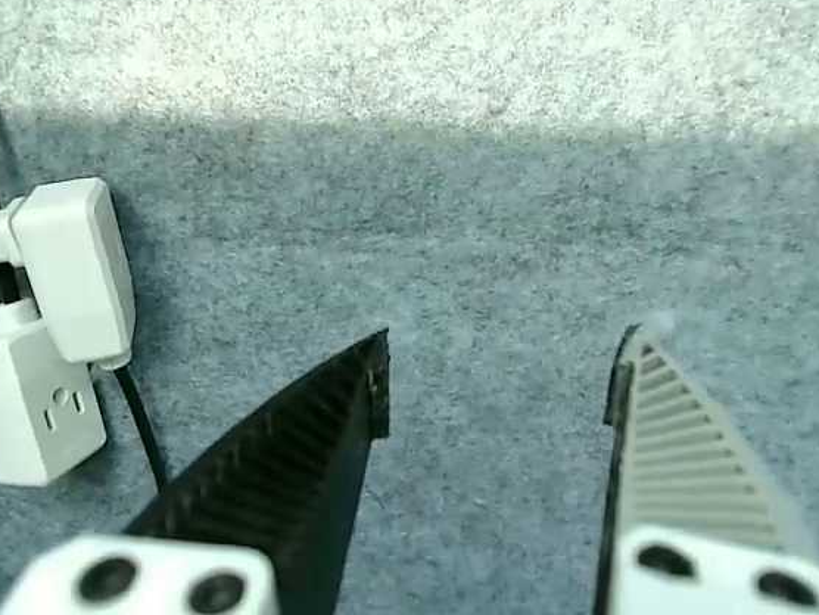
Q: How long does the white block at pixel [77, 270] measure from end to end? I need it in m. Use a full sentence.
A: The longest visible dimension of the white block at pixel [77, 270] is 0.052 m.
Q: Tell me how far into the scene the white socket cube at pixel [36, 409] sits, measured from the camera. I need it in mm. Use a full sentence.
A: Seen from the camera, the white socket cube at pixel [36, 409] lies at a depth of 197 mm.
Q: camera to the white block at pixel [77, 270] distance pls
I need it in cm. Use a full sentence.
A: The distance between the lens and the white block at pixel [77, 270] is 17.8 cm.
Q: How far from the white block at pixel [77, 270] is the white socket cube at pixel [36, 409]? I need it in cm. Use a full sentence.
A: From the white socket cube at pixel [36, 409] to the white block at pixel [77, 270] it is 5.0 cm.
